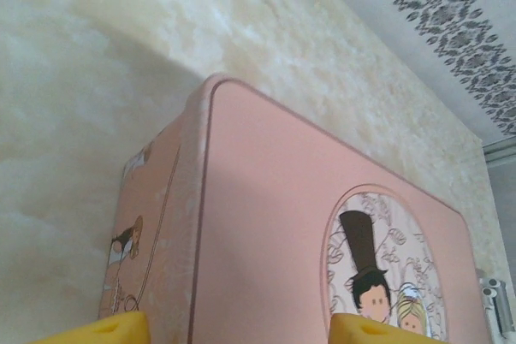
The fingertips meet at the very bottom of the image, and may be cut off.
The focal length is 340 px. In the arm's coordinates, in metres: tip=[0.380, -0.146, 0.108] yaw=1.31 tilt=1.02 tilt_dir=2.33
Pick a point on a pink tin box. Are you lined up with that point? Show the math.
Pink tin box: pixel (258, 228)
Where the gripper would land if lowered straight down: (222, 329)
Offset right in the image ~ 0.014 m
Offset up in the image ~ 0.033 m
Image right, in the arm's axes = (cos(yaw), sin(yaw)) = (cos(1.31), sin(1.31)) = (0.258, 0.966)
Image up, in the arm's axes = (-sin(yaw), cos(yaw)) = (-0.966, 0.258)
Move = offset right * image right + offset up * image up = 0.014 * (0.258, 0.966) + 0.033 * (-0.966, 0.258) = (-0.028, 0.022) m
Goal = tip + move = (0.380, -0.146) + (-0.028, 0.022) = (0.352, -0.124) m
Length of the move = sqrt((-0.028)**2 + 0.022**2) = 0.036 m
Lined up (within 0.02 m)? 0.036 >= 0.02, so no
